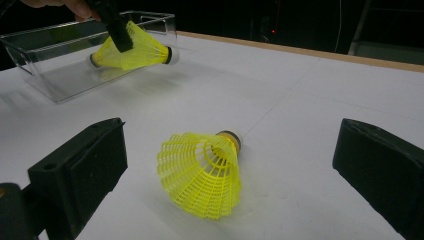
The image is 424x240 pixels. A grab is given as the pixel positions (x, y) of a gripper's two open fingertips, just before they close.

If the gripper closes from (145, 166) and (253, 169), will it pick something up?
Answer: Yes

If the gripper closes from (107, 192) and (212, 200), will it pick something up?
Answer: No

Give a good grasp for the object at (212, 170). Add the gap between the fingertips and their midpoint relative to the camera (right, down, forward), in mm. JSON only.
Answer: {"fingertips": [[146, 157], [256, 160]], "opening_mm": 87, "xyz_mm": [-9, 30, 170]}

